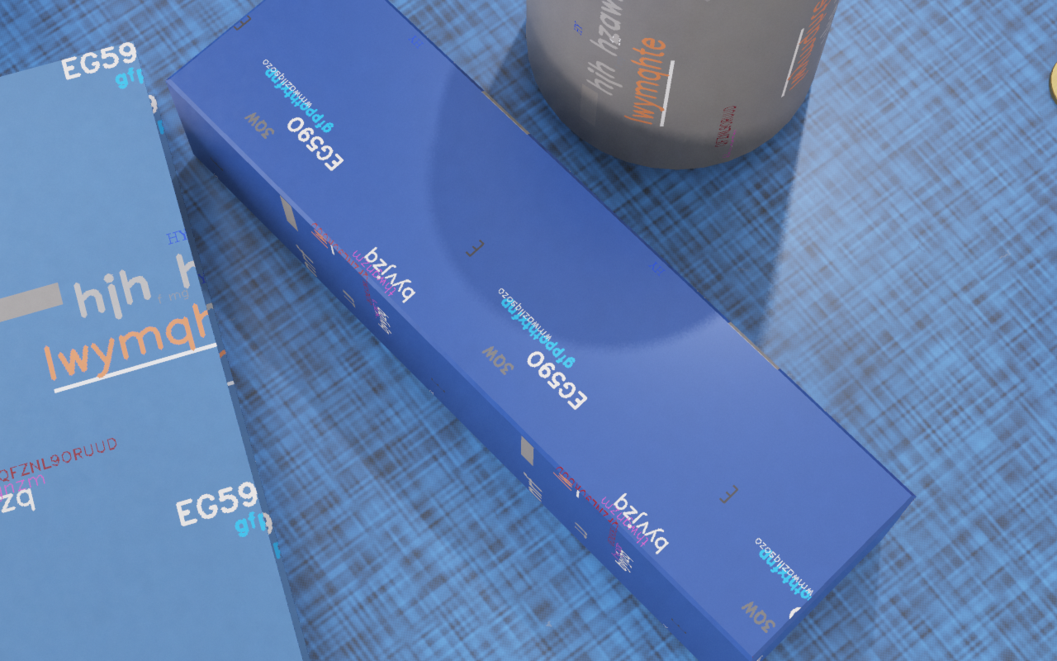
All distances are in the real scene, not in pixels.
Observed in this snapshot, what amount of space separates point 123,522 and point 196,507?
15mm

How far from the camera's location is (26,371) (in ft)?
1.284

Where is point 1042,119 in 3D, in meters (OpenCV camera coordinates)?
(0.120, -0.049, 0.442)

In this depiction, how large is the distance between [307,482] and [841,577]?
0.382 ft

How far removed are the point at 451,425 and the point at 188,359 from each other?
0.198 feet

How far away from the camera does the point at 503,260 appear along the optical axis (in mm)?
388

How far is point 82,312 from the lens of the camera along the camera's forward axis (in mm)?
396

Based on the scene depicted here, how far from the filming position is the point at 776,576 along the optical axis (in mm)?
366

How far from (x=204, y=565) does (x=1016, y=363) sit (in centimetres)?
18.4

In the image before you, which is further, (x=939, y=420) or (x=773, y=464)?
(x=939, y=420)

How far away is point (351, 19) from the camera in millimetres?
406

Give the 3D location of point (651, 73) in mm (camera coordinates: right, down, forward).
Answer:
(25, -53, 388)

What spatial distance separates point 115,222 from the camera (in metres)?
0.403

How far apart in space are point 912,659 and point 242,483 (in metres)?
0.146

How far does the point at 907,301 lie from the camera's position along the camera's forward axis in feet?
1.400

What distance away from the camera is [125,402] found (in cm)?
38.9

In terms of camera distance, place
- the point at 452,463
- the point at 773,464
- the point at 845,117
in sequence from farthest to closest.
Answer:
the point at 845,117, the point at 452,463, the point at 773,464

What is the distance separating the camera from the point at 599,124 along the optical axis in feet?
1.378

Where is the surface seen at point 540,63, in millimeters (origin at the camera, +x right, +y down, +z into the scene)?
(3, -60, 425)

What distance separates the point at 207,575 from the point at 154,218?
79mm

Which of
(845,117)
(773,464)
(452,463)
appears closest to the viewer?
(773,464)

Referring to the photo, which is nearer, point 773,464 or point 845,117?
point 773,464

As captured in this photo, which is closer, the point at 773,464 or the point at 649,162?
the point at 773,464
